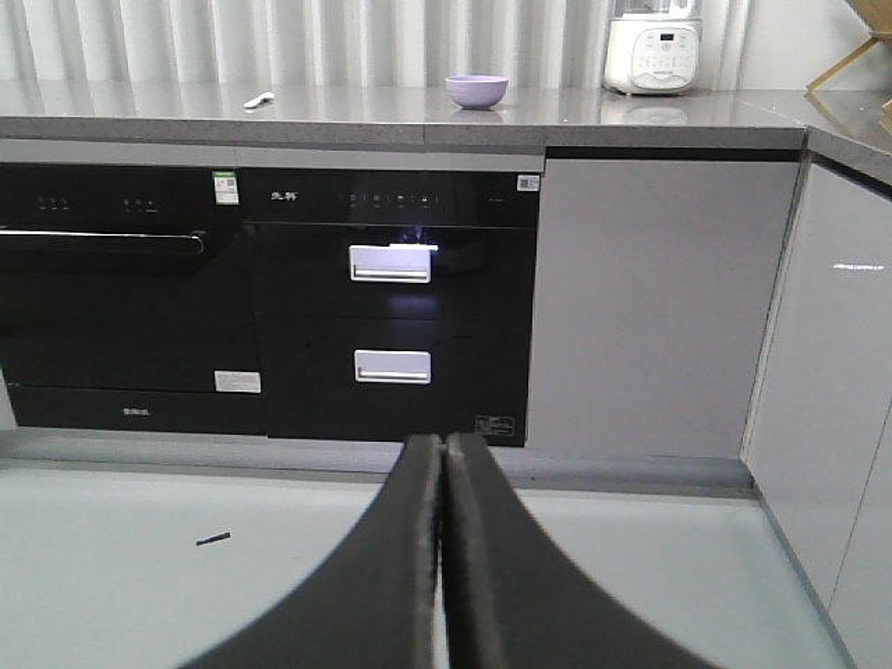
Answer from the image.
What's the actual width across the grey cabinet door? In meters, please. 0.46 metres.
